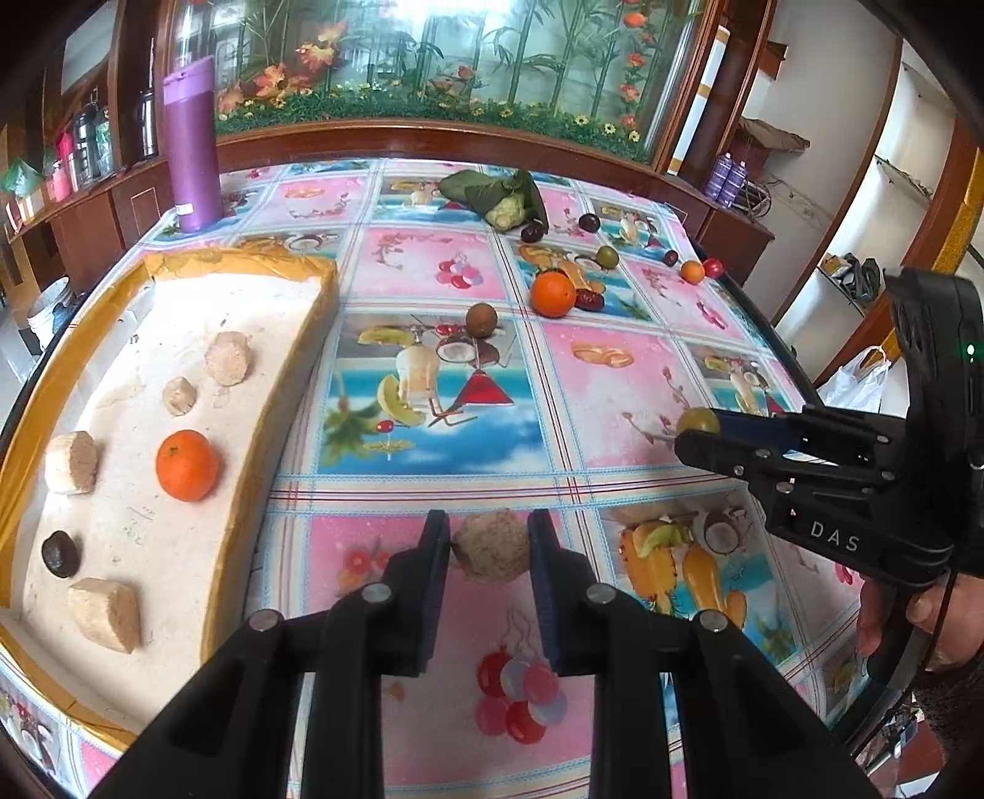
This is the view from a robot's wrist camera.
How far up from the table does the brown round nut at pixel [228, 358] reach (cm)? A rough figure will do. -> It stands 3 cm high.
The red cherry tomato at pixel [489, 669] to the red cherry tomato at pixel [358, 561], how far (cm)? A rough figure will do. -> approx 7 cm
